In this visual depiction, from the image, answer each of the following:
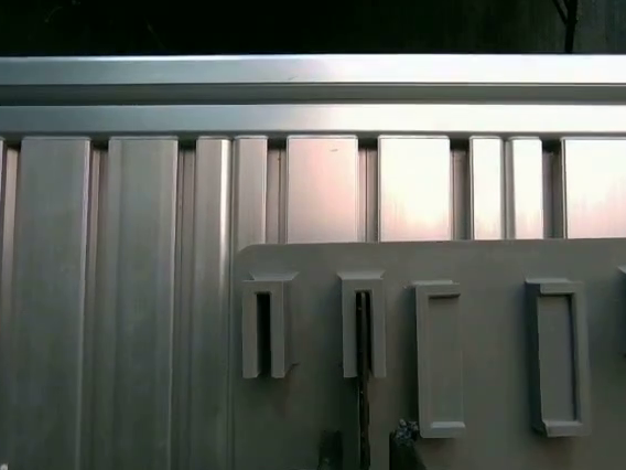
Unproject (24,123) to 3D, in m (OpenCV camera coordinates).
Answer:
(-0.126, -0.049, 0.194)

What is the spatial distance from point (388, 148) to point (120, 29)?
1.10 m

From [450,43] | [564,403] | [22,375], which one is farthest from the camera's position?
[450,43]

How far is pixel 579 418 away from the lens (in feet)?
0.52

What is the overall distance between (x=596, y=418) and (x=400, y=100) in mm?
156

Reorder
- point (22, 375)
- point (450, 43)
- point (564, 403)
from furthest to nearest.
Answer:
point (450, 43) → point (22, 375) → point (564, 403)

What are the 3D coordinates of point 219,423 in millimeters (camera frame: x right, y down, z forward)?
(-39, 79, 182)

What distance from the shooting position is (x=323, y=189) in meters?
0.19

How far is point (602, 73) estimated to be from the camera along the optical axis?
0.19 m

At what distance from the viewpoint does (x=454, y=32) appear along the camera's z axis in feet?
3.38

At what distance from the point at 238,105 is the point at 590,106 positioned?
0.15 metres

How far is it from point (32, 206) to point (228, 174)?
0.09 meters

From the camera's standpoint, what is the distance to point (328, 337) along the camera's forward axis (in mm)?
177

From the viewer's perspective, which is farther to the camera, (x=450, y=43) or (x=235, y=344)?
(x=450, y=43)

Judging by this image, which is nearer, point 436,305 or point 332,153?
point 436,305

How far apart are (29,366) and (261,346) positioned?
0.352ft

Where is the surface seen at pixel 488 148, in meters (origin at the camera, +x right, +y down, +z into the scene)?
(0.076, -0.037, 0.187)

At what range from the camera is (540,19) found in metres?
1.03

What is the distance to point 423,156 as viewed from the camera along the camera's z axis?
0.19 m

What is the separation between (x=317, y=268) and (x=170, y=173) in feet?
0.25

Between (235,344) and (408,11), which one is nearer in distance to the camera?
(235,344)

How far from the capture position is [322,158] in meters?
0.19

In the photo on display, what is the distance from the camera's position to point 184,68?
19.3 centimetres
